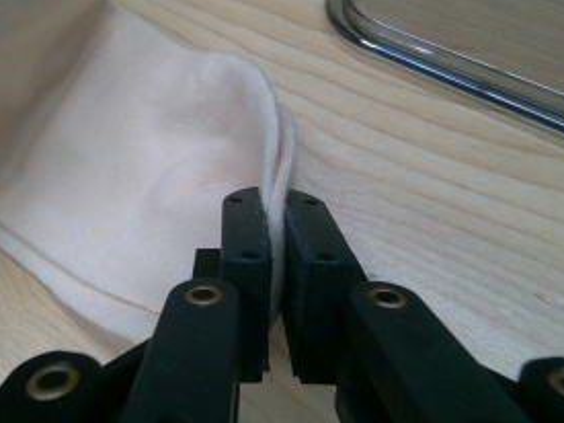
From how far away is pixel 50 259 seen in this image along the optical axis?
0.364ft

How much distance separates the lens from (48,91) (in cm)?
12.8

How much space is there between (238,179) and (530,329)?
79 millimetres

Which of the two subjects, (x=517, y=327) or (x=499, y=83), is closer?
(x=517, y=327)

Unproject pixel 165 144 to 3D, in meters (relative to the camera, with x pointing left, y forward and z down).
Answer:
(0.034, 0.128, -0.020)

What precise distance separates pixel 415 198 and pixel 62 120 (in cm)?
10.9

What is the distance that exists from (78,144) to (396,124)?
99 millimetres

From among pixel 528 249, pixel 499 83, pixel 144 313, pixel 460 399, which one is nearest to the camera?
pixel 460 399

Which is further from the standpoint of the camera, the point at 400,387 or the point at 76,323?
the point at 76,323

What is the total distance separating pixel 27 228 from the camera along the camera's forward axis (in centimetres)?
11.7

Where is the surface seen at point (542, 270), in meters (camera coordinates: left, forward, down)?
(-0.065, 0.120, 0.015)

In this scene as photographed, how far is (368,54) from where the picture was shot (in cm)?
15.9

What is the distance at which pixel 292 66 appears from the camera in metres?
0.157

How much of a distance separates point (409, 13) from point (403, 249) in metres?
0.094

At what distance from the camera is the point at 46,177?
0.414 feet

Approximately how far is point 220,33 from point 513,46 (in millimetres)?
102

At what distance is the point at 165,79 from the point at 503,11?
0.400 feet

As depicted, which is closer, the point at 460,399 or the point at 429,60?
the point at 460,399

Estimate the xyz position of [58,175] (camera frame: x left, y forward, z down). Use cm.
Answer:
(6.7, 12.6, -1.1)

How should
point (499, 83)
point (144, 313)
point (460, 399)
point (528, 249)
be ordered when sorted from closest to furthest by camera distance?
point (460, 399)
point (144, 313)
point (528, 249)
point (499, 83)

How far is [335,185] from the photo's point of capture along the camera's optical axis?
0.133 m

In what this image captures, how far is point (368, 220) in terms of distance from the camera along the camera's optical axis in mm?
127

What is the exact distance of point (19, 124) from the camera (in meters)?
0.122
